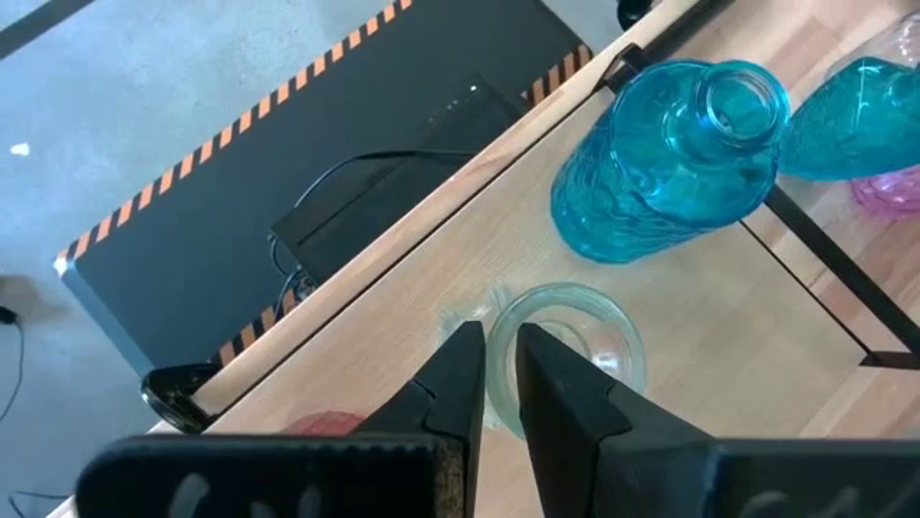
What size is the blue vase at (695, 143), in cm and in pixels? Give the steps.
Physical size ~ 10.3 cm
Edge pixels: (551, 198), (788, 108)
Size in the image = sqrt((788 - 551)**2 + (198 - 108)**2) = 254 px
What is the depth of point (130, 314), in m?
1.14
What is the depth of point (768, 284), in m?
0.24
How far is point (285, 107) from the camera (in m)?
1.25
